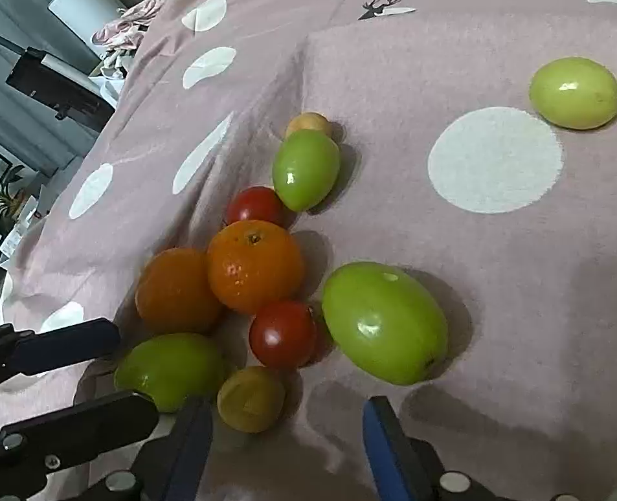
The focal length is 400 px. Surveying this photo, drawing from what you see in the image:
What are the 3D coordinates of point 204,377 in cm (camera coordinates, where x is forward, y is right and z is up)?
(16.0, -4.4, -5.4)

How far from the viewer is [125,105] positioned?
46.6 cm

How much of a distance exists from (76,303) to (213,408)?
0.186 m

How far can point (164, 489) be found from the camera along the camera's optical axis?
0.225 ft

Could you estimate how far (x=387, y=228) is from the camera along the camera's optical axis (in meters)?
0.183

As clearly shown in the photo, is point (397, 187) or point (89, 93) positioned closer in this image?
point (397, 187)

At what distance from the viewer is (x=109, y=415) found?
0.345ft

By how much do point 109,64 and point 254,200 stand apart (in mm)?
617

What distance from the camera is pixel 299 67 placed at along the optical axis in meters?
0.262

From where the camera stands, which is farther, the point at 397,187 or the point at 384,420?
the point at 397,187

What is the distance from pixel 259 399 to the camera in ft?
0.472

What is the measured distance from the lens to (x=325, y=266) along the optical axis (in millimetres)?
188

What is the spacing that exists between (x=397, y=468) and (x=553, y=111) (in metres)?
0.170

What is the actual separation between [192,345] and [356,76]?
19.3 cm

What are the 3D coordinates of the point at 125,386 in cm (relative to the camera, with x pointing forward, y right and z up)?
(15.4, -8.0, -5.8)

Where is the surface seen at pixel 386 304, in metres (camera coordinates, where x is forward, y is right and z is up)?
(0.127, 0.025, -0.017)

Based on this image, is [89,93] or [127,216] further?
[89,93]

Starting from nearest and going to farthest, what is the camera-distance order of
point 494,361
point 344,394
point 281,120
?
point 494,361, point 344,394, point 281,120

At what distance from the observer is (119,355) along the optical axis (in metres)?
0.189

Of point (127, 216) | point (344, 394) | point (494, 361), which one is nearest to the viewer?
point (494, 361)

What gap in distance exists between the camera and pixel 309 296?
0.182 m

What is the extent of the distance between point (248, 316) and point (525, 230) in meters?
0.133

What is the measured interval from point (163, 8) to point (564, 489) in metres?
0.684
